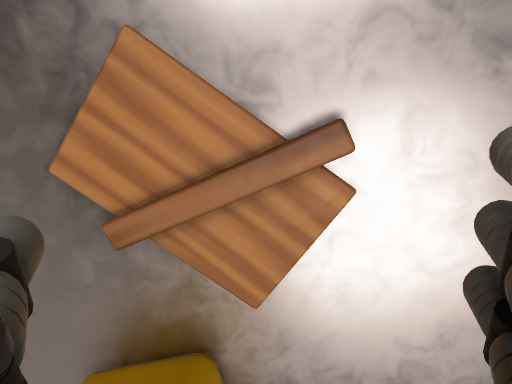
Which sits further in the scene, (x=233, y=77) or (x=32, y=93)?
(x=32, y=93)

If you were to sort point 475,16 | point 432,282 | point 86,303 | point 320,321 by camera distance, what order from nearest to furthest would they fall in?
point 475,16 → point 432,282 → point 320,321 → point 86,303

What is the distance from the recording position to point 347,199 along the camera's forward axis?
23.78 inches

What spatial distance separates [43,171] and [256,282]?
1.251ft

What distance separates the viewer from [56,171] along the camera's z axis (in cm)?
64.5

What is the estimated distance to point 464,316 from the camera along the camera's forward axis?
25.86 inches

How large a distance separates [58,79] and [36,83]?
0.036 metres

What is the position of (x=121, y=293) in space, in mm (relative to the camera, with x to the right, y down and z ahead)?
(-232, 175, 720)

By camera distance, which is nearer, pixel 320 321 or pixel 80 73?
pixel 80 73

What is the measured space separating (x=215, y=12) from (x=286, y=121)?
173 millimetres

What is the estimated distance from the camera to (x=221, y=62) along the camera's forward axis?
575 mm

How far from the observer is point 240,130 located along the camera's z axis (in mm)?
590

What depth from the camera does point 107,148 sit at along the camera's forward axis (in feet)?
2.043

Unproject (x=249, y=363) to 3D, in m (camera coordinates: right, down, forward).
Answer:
(-0.011, 0.302, 0.736)

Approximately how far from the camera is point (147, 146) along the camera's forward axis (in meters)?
0.614

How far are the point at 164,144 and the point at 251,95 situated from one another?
0.477 feet

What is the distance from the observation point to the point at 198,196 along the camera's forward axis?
60.5cm

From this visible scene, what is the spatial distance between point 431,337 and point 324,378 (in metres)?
0.194

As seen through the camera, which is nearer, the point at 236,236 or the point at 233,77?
the point at 233,77

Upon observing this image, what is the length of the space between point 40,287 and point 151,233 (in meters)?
0.266

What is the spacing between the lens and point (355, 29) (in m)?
0.542

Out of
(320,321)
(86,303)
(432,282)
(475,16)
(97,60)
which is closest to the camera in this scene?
(475,16)

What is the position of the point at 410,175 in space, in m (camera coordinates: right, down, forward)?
(0.220, -0.023, 0.595)
